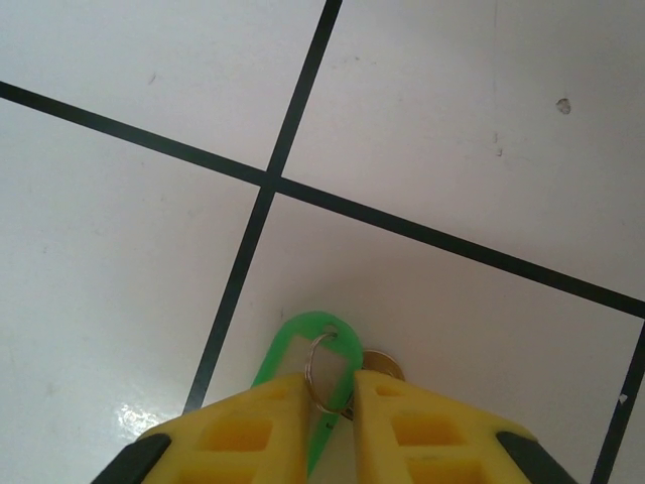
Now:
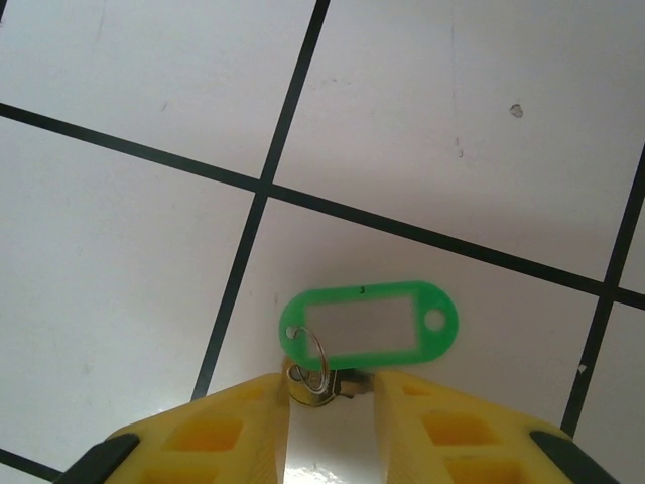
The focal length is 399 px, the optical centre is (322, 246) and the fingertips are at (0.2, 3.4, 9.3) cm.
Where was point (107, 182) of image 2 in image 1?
[80, 166]
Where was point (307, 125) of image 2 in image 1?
[324, 109]
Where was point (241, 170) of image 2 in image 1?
[244, 160]
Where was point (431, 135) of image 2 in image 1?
[467, 129]
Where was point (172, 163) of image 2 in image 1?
[162, 148]
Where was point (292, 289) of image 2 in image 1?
[300, 303]
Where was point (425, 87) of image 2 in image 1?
[462, 73]
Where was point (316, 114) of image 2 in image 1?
[335, 97]
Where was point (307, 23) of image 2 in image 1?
out of view
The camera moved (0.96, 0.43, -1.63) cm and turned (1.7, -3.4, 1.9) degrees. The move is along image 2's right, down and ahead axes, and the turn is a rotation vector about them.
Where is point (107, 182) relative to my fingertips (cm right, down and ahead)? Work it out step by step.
In image 1: (80, 166)
Lens distortion: small
Without the rotation = (80, 166) rotated by (-1.7, 3.4, -1.9) degrees = (110, 188)
Parallax in y = 188 - 182 = 6 px, too small to triangulate
Depth ≈ 12.0 cm
Right of the camera = (x - centre x) · depth / focal length = (107 - 322) · 12.0 / 399 = -6.5 cm
Down from the camera = (y - centre y) · depth / focal length = (182 - 246) · 12.0 / 399 = -1.9 cm
From the fingertips = (right, down, depth) - fingertips = (-6.5, -1.9, 12.0) - (0.2, 3.4, 9.3) = (-6.7, -5.3, 2.7) cm
Between the fingers? no
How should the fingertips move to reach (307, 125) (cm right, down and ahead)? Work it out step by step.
In image 1: (324, 109)
Lens distortion: small
Without the rotation = (324, 109) rotated by (-1.7, 3.4, -1.9) degrees = (343, 122)
Parallax in x = 343 - 307 = 36 px
Pixels from centre = 343 - 322 = 21 px
Depth = (focal length · move right - pixels from centre · move ahead) / parallax = (399 · 0.96 - 21 · (-1.63)) / 36 = (383.04 - (-34.23)) / 36 = 417.27 / 36 = 11.6 cm
Right of the camera = (x - centre x) · depth / focal length = (307 - 322) · 11.6 / 399 = -0.4 cm
Down from the camera = (y - centre y) · depth / focal length = (125 - 246) · 11.6 / 399 = -3.5 cm
From the fingertips = (right, down, depth) - fingertips = (-0.4, -3.5, 11.6) - (0.2, 3.4, 9.3) = (-0.6, -6.9, 2.3) cm
Between the fingers? no
